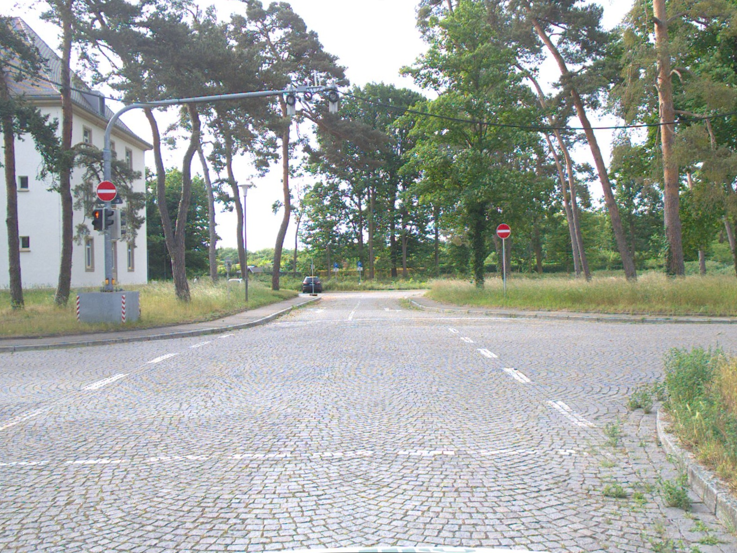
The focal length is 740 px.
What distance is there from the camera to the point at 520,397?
8.99 m

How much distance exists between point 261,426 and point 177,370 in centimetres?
530

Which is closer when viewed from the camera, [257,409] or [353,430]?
[353,430]

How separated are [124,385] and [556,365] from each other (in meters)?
6.66

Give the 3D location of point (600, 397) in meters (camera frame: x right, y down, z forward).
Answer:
(2.81, 1.39, 8.98)

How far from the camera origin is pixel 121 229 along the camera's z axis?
85.7 ft

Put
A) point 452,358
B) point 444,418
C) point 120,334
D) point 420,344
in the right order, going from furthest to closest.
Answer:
point 120,334 > point 420,344 > point 452,358 > point 444,418

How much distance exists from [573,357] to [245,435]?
24.5ft

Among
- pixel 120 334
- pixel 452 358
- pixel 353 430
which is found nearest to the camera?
pixel 353 430

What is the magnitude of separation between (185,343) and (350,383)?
8.62 meters

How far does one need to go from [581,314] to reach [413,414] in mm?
18983

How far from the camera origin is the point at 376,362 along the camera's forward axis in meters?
12.7

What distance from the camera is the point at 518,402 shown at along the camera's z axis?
8.65 m

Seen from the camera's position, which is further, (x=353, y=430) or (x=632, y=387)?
(x=632, y=387)

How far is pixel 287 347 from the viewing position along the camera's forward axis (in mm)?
15633

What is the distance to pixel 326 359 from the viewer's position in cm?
1329

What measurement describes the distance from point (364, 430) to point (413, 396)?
1.95 m

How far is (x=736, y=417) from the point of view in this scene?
6147 mm

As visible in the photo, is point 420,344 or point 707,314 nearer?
point 420,344

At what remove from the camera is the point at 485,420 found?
298 inches

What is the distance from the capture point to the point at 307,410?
8.42m

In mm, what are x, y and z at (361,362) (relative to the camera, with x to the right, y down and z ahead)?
(-125, 1406, 12812)

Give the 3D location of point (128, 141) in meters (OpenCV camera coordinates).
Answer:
(-18.54, -9.93, 57.68)
